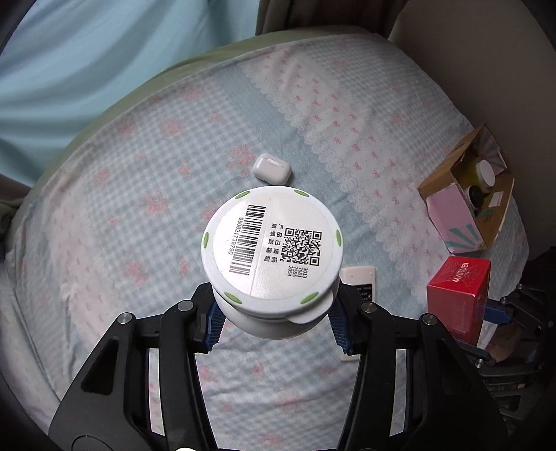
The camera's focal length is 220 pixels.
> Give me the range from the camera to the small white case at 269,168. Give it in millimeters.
331 mm
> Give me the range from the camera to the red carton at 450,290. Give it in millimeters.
97 mm
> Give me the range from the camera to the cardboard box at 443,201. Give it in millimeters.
305 mm
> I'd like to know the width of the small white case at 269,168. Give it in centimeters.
5.9 cm
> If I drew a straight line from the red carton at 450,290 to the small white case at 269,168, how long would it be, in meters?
0.290 m
